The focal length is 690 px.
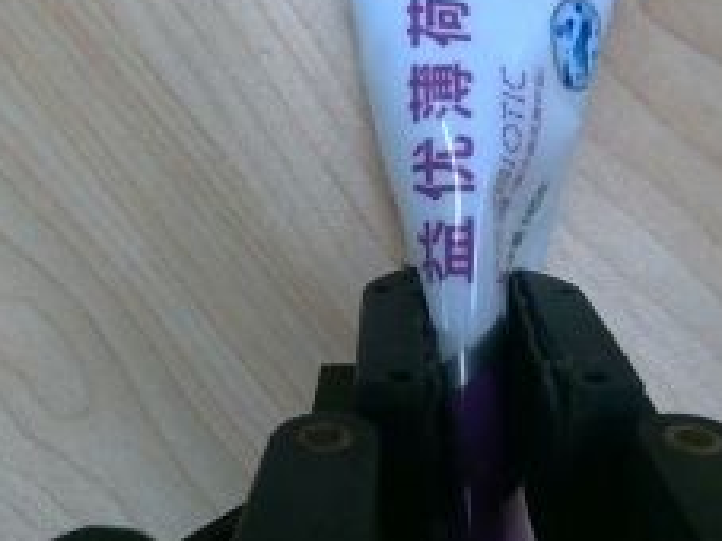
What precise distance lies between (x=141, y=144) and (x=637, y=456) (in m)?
0.093

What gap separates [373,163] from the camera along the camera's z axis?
0.118 metres

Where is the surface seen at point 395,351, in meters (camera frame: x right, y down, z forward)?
(0.004, 0.009, 0.080)

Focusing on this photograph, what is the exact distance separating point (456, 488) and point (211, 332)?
0.053m

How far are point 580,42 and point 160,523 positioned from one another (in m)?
0.102

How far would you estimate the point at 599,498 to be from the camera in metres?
0.073

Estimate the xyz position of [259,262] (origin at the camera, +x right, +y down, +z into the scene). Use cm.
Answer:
(-1.7, -0.1, 11.9)

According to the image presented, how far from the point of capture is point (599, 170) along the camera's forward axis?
11.5 cm

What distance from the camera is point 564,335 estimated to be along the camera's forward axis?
7.9cm

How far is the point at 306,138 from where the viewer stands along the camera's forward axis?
0.119 metres

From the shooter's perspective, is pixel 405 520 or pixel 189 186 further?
pixel 189 186

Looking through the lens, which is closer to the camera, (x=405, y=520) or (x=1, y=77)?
(x=405, y=520)

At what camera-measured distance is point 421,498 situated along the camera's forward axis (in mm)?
76

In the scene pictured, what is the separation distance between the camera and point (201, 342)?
12.0 cm

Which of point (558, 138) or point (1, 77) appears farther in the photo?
point (1, 77)

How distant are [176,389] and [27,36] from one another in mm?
65

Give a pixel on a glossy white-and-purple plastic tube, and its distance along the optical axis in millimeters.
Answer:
[481, 154], 84 millimeters

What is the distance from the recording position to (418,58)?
8.4 cm
